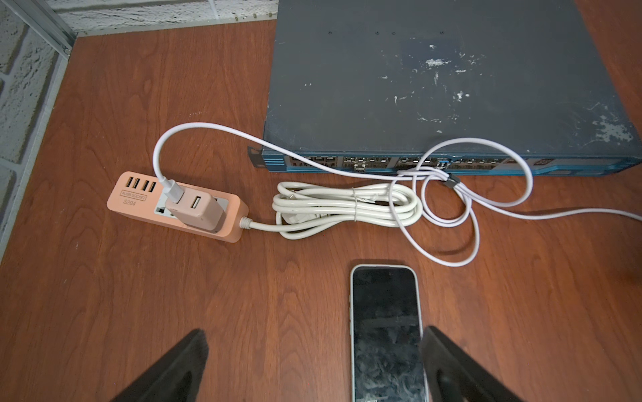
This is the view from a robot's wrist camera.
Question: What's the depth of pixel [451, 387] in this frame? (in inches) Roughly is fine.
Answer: The camera is separated from pixel [451, 387] by 3 in.

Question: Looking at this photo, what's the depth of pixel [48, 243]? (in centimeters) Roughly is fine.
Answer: The camera sees pixel [48, 243] at a depth of 29 cm.

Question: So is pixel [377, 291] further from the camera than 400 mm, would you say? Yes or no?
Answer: no

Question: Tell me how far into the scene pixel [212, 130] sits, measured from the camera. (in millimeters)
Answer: Along the camera's viewing axis, pixel [212, 130] is 332 mm out.

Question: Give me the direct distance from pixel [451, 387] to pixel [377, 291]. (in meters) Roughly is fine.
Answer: The real-world distance between pixel [451, 387] and pixel [377, 291] is approximately 0.17 m.

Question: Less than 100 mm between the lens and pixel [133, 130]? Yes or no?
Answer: no

